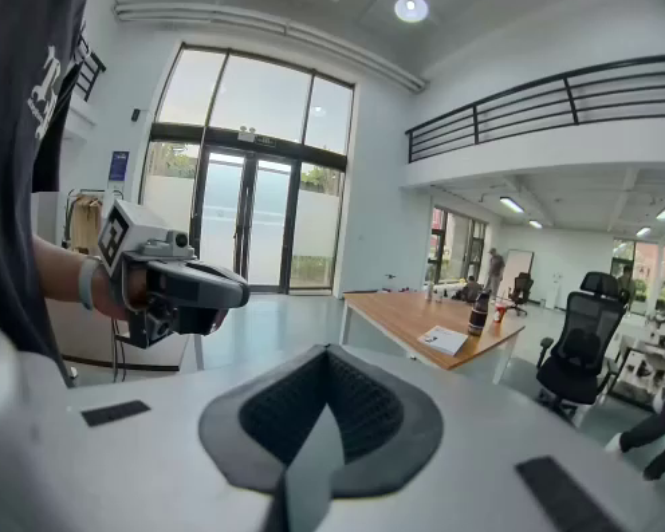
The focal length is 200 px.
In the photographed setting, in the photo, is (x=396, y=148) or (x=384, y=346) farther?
(x=396, y=148)

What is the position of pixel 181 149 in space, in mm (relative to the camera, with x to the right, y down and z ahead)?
(-2487, -1878, 2527)

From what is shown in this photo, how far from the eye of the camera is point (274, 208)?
11.156 feet

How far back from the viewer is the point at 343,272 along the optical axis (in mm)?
3920

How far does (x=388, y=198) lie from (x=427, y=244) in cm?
159.7

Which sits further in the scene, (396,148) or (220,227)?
(396,148)

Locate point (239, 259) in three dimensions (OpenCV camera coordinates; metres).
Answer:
(-1.621, -0.101, 3.328)

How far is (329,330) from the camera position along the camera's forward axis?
2710mm

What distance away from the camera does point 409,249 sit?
14.584 ft

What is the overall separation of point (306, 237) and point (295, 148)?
168.4cm

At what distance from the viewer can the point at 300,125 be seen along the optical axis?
126.81 inches

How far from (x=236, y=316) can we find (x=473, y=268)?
275.94 inches

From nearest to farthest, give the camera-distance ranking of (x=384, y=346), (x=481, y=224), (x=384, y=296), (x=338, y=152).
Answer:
(x=384, y=296), (x=384, y=346), (x=338, y=152), (x=481, y=224)

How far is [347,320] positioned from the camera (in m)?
1.667

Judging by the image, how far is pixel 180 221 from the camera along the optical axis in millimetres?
2789

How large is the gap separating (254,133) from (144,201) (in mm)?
2198

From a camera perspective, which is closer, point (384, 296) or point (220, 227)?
point (384, 296)

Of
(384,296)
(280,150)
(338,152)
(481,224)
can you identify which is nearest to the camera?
(384,296)

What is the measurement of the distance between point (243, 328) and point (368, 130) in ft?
13.518

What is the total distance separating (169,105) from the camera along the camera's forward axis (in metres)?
2.225

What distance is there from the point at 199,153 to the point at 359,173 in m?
2.908

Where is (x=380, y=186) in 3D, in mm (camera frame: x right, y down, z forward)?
(973, -1592, 3856)

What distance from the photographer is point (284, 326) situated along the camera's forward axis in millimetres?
2671
